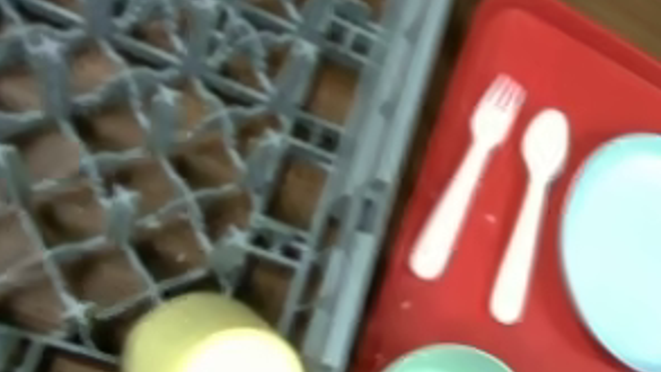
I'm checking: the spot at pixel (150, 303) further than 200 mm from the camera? yep
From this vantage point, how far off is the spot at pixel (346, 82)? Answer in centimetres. 49.1 cm
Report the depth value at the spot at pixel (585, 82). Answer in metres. 0.544 m
